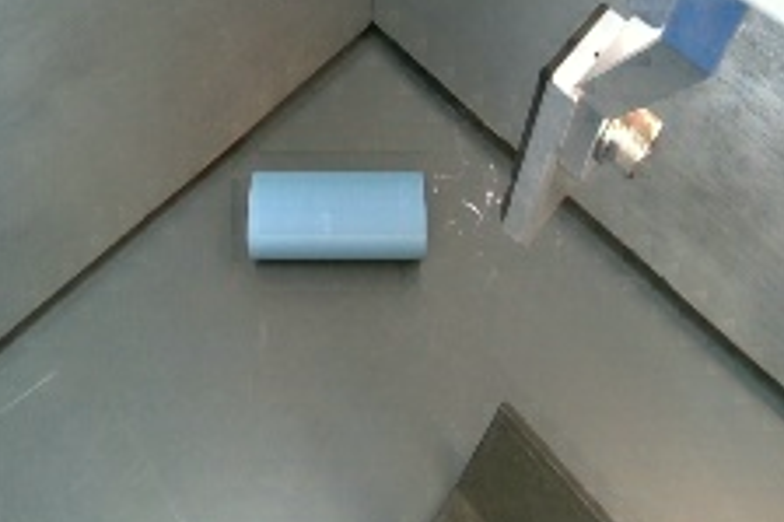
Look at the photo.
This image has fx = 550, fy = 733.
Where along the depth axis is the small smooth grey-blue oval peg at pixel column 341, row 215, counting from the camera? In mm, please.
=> around 307 millimeters
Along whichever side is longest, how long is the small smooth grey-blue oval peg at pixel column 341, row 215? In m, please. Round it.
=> around 0.10 meters
